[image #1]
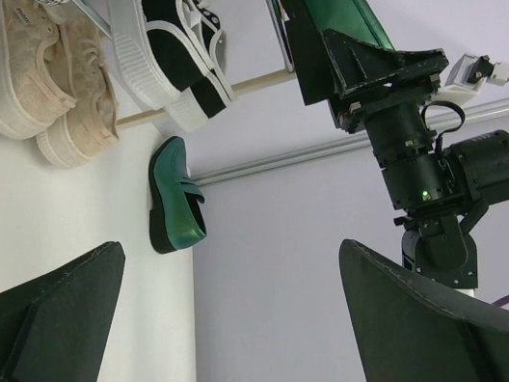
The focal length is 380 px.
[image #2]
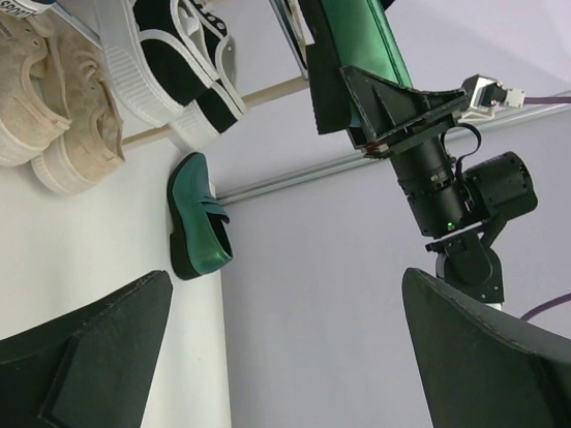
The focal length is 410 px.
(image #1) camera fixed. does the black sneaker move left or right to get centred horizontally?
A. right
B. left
A.
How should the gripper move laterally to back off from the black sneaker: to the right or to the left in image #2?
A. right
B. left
A.
